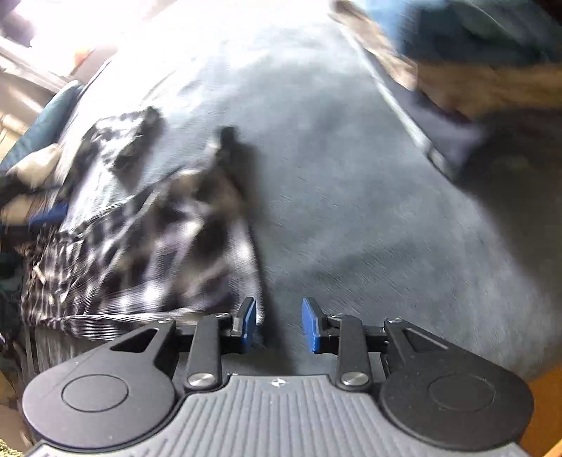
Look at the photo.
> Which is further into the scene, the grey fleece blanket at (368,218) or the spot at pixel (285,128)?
the spot at pixel (285,128)
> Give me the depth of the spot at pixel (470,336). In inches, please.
4.9 in
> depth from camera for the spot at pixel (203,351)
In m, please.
0.070 m
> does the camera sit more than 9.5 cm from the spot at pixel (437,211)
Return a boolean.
true
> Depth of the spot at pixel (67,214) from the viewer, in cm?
43.2 cm
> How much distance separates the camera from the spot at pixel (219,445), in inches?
1.5 in
